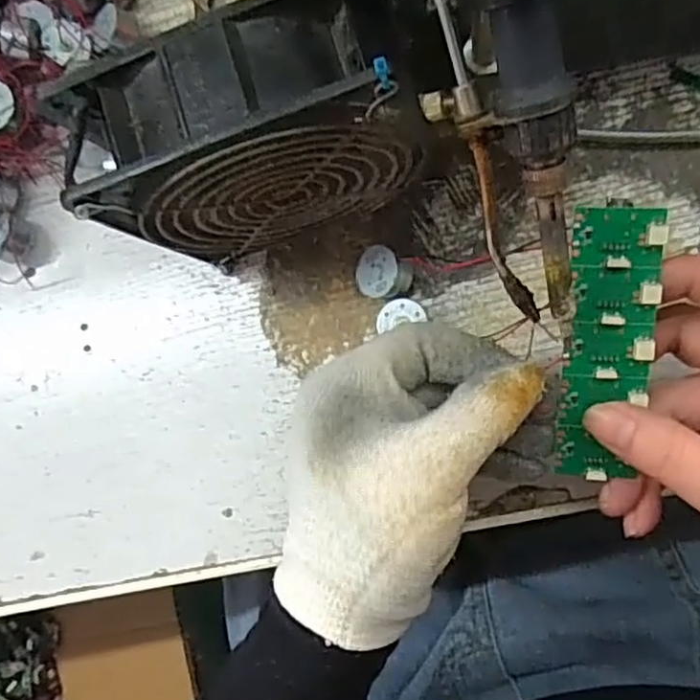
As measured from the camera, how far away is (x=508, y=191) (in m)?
0.305

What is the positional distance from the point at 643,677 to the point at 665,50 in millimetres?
344

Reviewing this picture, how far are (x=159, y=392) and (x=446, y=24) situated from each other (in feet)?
0.749

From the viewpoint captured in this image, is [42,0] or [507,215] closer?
[507,215]

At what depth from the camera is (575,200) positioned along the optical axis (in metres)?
0.298

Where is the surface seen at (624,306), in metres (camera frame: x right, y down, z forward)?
(0.097, -0.015, 0.227)

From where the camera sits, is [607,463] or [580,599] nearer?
[607,463]

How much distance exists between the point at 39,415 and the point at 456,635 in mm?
268

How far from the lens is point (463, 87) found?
191 millimetres

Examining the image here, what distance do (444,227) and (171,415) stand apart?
166mm

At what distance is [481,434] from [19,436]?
0.260 meters

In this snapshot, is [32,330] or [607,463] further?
[32,330]

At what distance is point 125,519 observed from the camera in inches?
13.35

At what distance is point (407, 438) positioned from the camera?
21.9 cm

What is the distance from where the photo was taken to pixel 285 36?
0.697 feet

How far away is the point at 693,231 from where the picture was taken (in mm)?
285

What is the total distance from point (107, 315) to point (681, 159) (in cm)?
28.8

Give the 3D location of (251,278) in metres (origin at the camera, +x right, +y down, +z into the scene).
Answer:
(-0.049, -0.035, 0.333)

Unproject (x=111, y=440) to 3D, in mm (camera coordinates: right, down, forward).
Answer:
(-122, 47, 344)

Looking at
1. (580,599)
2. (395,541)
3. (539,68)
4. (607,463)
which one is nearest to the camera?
(539,68)

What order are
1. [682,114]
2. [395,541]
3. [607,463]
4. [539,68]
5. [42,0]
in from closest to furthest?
[539,68] < [395,541] < [607,463] < [682,114] < [42,0]

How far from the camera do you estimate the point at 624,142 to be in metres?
0.294

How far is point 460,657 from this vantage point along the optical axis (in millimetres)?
379
